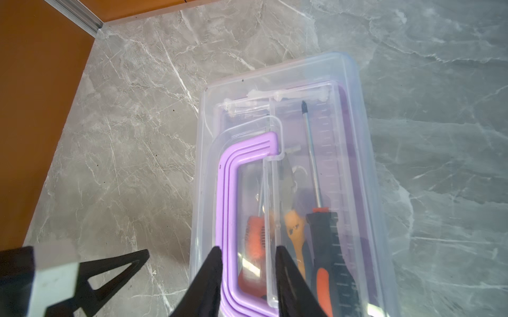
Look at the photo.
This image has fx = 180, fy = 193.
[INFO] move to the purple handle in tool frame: right 3 mm, up 21 mm, forward 69 mm
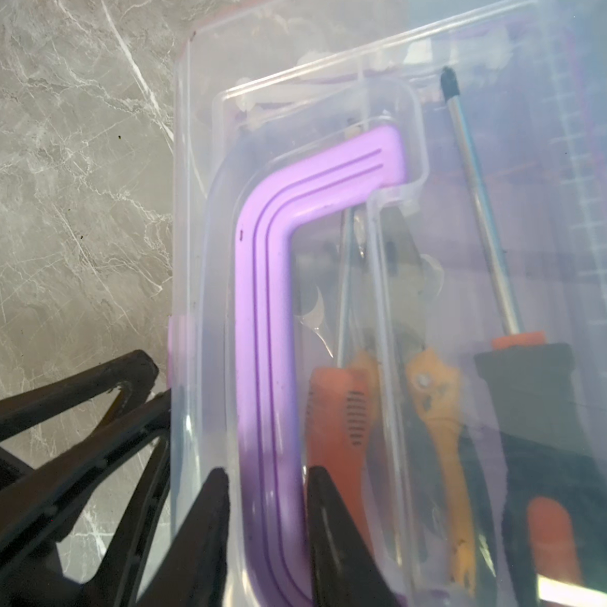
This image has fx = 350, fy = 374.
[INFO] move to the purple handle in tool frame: right 21 mm, up 66 mm, forward 45 mm
